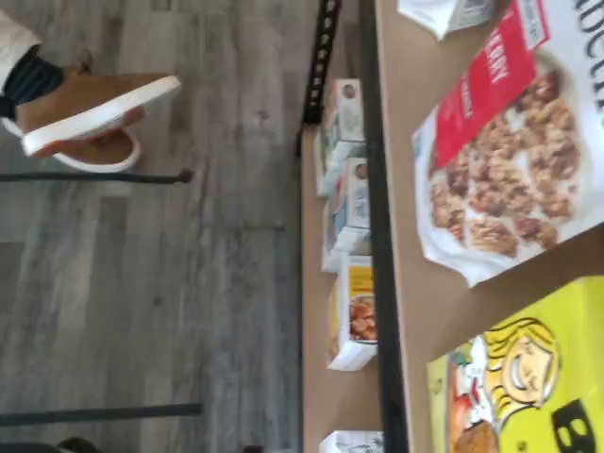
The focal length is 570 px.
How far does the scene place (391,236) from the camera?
381 mm

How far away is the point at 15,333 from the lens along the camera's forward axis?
101.3cm

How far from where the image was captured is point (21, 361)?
995 mm

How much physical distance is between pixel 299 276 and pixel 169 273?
250 mm

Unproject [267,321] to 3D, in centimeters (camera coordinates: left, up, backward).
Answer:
(8.0, -15.9, -107.1)

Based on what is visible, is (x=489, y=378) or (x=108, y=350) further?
(x=108, y=350)

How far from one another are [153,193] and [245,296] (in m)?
0.290

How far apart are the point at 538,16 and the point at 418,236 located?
149mm

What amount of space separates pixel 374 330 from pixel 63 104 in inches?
27.22

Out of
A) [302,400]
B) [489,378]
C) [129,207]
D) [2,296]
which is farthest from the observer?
[129,207]

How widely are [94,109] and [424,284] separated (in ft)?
2.868

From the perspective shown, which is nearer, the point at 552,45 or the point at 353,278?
the point at 552,45

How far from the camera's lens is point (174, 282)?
3.550 feet

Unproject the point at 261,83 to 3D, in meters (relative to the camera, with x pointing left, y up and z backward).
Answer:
(0.111, 0.352, -1.308)

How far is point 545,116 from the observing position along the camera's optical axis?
263 millimetres

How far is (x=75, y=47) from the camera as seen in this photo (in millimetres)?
1305

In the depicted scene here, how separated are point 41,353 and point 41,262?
17.3 cm

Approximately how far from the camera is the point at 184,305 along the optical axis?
3.496 ft

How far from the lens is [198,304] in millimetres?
1069

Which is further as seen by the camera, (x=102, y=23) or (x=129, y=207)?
(x=102, y=23)

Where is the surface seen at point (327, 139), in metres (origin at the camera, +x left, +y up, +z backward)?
(-0.030, 0.175, -1.015)

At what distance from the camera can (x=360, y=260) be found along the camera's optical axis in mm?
849

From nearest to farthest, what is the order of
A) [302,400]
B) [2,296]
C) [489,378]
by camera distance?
1. [489,378]
2. [302,400]
3. [2,296]
